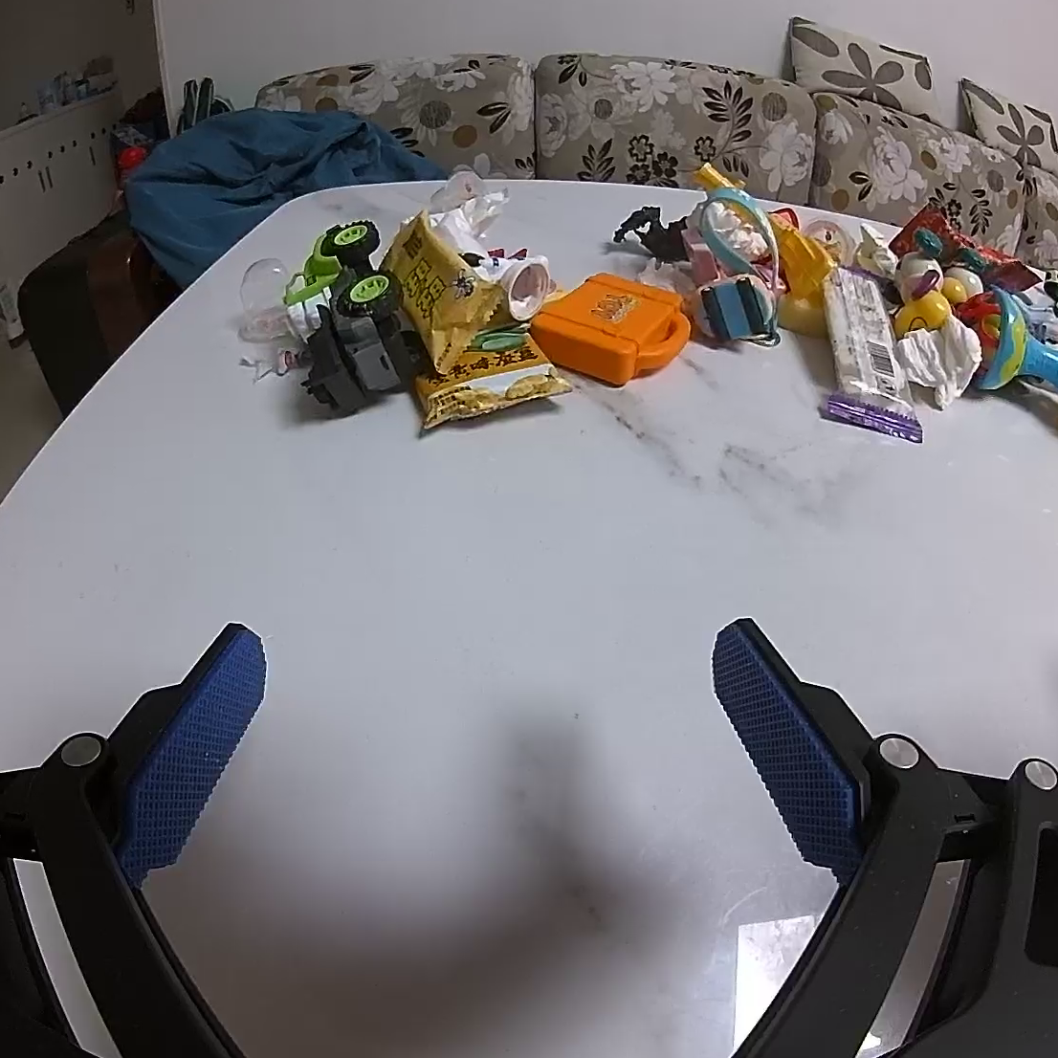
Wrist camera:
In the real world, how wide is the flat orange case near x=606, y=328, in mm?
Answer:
The real width of the flat orange case near x=606, y=328 is roughly 74mm.
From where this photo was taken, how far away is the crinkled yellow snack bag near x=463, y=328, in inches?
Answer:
In camera coordinates, the crinkled yellow snack bag near x=463, y=328 has a depth of 10.4in.
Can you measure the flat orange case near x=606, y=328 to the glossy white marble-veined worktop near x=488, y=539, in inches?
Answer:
Between the flat orange case near x=606, y=328 and the glossy white marble-veined worktop near x=488, y=539, the distance is 5.1in.
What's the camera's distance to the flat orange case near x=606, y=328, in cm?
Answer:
From where the picture was taken, the flat orange case near x=606, y=328 is about 28.5cm away.
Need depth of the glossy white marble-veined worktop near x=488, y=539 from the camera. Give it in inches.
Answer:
The glossy white marble-veined worktop near x=488, y=539 appears at a camera distance of 8.7in.
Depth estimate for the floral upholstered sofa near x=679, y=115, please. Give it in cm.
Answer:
Relative to the camera, the floral upholstered sofa near x=679, y=115 sits at a depth of 126.9cm.
